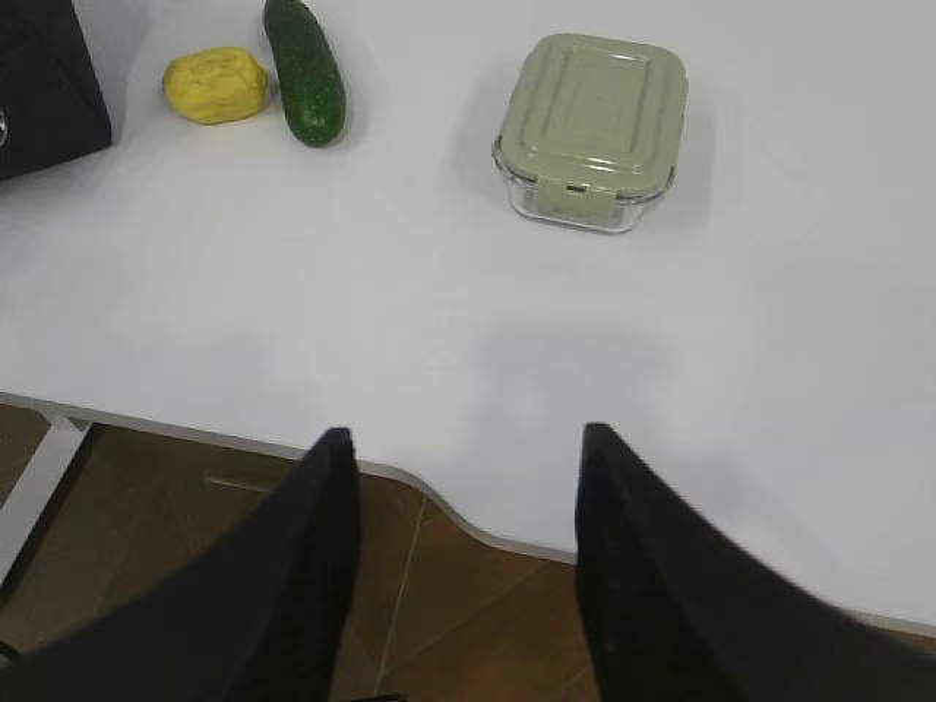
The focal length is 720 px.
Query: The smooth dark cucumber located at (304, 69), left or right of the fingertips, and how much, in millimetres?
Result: 100 mm to the left
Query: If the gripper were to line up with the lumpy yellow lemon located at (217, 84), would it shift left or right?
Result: Left
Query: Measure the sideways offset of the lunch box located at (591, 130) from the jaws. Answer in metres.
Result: 0.081 m to the right
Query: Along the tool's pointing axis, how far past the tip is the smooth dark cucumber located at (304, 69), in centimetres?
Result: 42.0 cm
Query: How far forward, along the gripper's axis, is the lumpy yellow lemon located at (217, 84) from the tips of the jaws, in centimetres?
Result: 41.1 cm
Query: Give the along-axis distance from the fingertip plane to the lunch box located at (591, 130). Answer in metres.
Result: 0.329 m
